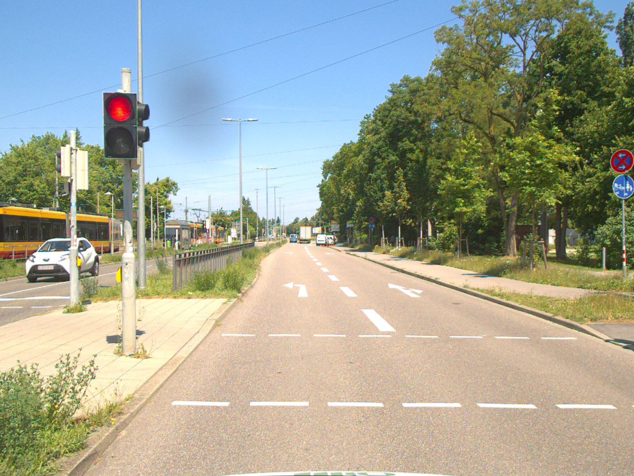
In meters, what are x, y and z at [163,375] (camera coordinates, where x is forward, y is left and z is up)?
(6.73, 1.62, -1.38)

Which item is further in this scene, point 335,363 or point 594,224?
point 594,224

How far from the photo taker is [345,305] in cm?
1404

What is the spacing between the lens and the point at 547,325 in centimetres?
1120

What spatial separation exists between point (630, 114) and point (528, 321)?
22909mm

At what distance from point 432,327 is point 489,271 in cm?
1412

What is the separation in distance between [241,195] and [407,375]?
3530 centimetres

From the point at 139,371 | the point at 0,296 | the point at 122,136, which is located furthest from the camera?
the point at 0,296

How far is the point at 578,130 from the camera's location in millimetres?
36387

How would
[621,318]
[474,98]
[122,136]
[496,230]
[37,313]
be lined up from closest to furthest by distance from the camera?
[122,136], [621,318], [37,313], [474,98], [496,230]

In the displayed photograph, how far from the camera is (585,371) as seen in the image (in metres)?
7.39

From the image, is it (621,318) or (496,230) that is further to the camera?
(496,230)

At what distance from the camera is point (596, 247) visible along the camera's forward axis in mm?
30353

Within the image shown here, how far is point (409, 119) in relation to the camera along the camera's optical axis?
58.5m

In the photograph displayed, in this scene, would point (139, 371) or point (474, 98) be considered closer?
point (139, 371)

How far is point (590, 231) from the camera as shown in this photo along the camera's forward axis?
104ft

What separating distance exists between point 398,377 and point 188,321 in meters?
4.66

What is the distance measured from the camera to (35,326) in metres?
10.3

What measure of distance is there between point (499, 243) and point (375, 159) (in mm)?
19584

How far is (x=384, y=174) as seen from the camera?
59158 millimetres

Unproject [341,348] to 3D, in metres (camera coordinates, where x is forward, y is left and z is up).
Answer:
(8.68, -0.33, -1.42)

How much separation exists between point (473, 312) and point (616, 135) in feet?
67.7

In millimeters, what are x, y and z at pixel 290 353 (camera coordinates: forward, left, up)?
(8328, 346, -1432)
